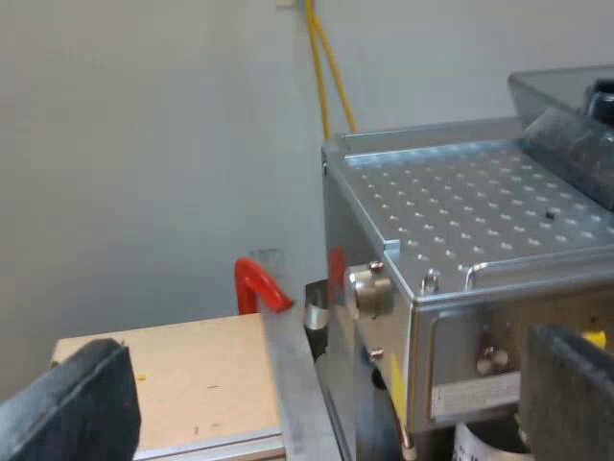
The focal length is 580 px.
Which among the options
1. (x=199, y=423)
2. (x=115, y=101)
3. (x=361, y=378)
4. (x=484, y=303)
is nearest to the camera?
(x=484, y=303)

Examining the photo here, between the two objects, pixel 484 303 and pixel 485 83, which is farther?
pixel 485 83

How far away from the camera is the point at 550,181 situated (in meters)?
0.43

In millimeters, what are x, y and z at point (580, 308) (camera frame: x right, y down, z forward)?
(151, 36, 332)

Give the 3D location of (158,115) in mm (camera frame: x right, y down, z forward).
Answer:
(-285, -237, 1070)

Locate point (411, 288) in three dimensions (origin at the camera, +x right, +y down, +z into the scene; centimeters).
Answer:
(5.3, 2.4, 31.7)

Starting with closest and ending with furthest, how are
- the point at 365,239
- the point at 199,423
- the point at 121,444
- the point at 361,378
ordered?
the point at 121,444
the point at 365,239
the point at 361,378
the point at 199,423

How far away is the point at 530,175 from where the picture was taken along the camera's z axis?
1.446 feet

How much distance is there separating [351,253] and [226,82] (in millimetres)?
734

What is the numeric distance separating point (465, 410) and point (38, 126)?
934 millimetres

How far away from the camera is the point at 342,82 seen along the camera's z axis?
114.1 cm

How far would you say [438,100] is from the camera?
3.959 ft

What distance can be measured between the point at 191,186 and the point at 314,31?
0.37 meters

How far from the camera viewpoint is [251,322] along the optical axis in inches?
32.68

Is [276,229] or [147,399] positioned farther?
[276,229]

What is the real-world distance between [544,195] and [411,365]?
0.17m

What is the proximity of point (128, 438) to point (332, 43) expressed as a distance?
3.538 ft

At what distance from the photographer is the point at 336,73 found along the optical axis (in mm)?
1121

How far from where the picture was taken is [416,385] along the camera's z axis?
0.34m

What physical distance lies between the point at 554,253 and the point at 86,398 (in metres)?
0.29

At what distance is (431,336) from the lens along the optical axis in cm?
31.8

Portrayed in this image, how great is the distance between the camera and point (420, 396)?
1.116 ft

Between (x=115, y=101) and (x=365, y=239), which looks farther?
(x=115, y=101)
